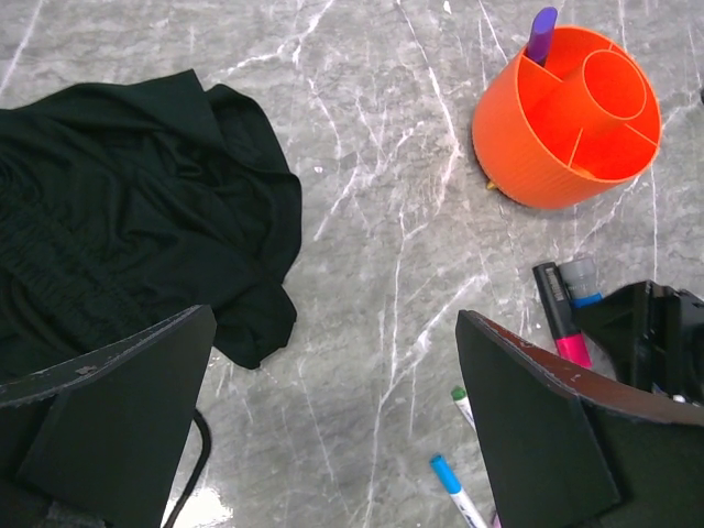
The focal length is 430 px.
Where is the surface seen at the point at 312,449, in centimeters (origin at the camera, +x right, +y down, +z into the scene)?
(-3.0, 14.5, 34.0)

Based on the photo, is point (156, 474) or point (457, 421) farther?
point (457, 421)

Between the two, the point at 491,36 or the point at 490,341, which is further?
the point at 491,36

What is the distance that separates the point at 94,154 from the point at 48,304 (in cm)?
10.6

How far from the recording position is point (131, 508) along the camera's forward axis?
0.315ft

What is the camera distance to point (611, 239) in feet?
1.507

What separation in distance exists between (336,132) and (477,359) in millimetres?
323

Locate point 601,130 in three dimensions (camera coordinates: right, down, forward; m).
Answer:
(0.205, -0.111, 0.348)

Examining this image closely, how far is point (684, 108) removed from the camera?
1.751ft

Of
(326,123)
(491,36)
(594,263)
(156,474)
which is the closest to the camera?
(156,474)

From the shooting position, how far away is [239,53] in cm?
39.8

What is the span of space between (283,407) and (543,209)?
0.300 metres

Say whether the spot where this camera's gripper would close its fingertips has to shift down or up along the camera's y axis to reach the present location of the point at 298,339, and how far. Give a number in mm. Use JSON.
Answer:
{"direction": "down", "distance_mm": 42}

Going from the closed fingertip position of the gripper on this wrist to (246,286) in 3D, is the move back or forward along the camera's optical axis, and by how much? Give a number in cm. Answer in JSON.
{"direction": "forward", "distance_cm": 13.8}

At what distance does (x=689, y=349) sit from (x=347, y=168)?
0.978 ft

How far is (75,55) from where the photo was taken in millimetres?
360

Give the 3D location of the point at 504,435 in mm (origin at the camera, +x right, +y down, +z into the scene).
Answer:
(37, 41, 104)

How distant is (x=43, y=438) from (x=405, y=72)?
448mm

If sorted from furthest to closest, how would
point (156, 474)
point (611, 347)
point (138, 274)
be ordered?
point (611, 347)
point (138, 274)
point (156, 474)

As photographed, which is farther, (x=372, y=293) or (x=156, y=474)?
(x=372, y=293)

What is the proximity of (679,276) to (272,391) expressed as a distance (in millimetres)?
455

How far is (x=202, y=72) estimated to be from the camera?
385 mm

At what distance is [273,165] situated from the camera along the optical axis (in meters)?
0.368

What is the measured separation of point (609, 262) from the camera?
17.83 inches

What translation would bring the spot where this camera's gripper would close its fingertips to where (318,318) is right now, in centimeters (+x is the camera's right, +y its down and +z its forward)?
(-2.1, 2.6, 21.4)

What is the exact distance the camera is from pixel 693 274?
0.478 meters

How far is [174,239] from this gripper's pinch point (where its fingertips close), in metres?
0.176
